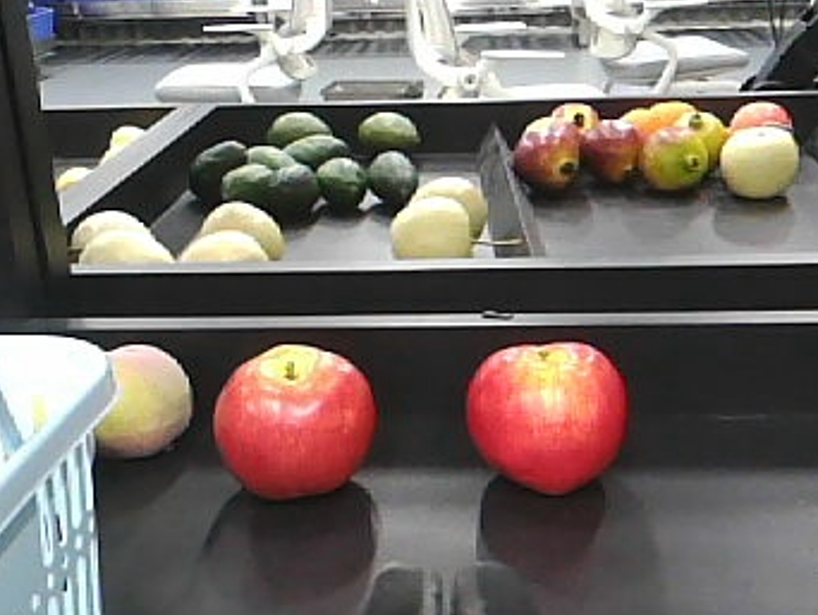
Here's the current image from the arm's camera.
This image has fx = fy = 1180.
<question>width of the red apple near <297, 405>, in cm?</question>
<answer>9.6 centimeters.</answer>
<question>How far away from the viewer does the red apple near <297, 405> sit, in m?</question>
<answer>0.695 meters.</answer>
